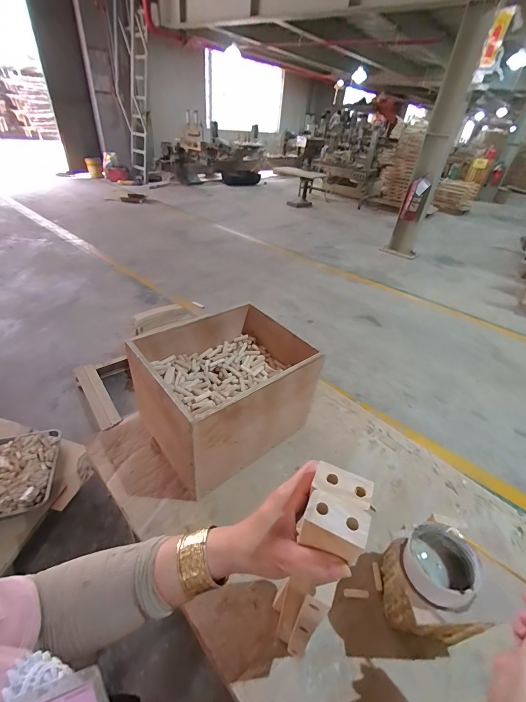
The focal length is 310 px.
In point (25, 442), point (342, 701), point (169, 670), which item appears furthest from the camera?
point (25, 442)

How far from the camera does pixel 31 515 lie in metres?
1.299

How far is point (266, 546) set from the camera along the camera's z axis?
268 millimetres

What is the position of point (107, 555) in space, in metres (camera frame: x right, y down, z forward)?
(-0.164, 0.215, 0.323)

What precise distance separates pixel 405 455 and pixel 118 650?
121.3cm

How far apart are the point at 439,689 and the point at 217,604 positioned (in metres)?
0.335

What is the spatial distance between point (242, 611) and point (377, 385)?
2.053 metres

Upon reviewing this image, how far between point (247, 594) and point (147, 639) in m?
0.964

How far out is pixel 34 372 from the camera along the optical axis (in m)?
2.185

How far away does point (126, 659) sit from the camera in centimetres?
106.1

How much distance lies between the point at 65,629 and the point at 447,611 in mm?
431

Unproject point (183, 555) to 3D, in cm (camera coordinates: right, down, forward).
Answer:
(-7.7, 19.7, 29.7)

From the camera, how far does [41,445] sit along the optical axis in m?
1.447

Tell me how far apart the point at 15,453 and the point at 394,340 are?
270.2cm

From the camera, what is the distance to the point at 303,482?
0.286 meters

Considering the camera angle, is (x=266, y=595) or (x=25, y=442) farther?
(x=25, y=442)

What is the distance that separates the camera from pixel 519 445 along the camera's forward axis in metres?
1.894

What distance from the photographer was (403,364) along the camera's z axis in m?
2.461

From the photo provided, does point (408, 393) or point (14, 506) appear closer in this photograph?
point (14, 506)

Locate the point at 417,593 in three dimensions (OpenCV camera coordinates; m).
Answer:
(0.200, 0.315, 0.398)

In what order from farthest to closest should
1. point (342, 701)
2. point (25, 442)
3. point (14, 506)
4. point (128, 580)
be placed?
point (25, 442), point (14, 506), point (342, 701), point (128, 580)

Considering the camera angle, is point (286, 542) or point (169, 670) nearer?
point (286, 542)

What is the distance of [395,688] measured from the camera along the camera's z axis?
1.417 feet
